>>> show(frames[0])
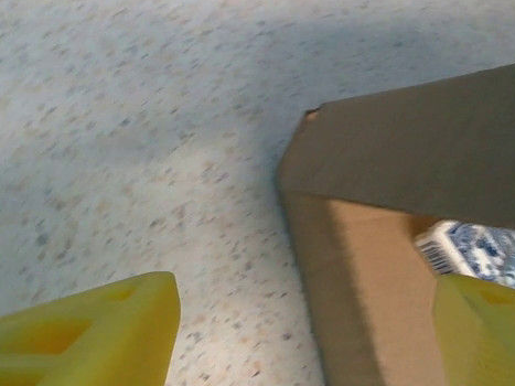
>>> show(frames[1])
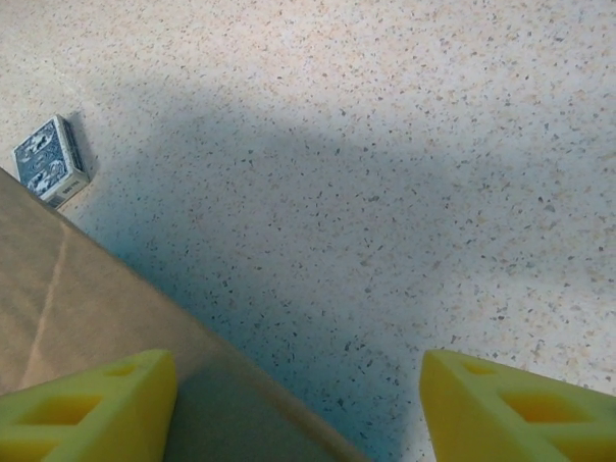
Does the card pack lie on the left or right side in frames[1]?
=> Left
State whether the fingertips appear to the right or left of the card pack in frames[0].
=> Left
